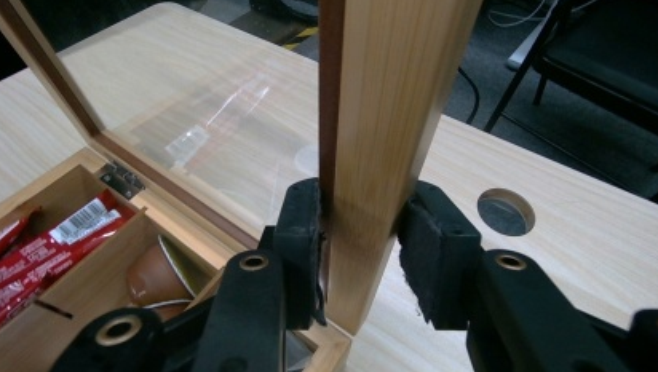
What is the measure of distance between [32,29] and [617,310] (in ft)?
1.354

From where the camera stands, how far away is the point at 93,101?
0.386m

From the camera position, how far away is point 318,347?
0.565 ft

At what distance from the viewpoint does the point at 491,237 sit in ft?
0.955

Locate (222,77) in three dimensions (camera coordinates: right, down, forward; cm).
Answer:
(-12.7, -13.0, 41.4)

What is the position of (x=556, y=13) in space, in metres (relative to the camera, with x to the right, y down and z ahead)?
(0.543, -0.411, 0.816)

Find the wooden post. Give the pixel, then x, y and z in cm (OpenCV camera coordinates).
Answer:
(392, 112), at (1.1, -1.3, 6.2)

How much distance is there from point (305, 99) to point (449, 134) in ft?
0.529

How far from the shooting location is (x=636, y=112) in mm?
738

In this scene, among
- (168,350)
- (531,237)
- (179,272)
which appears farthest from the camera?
(531,237)

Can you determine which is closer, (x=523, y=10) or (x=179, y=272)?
(x=179, y=272)

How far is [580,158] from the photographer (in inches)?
45.67

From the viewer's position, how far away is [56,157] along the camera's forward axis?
340 millimetres

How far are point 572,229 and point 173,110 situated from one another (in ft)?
1.334

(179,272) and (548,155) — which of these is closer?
(179,272)

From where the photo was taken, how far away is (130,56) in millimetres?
436

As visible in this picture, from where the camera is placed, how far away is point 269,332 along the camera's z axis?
0.052 metres

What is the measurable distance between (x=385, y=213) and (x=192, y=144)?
0.312m
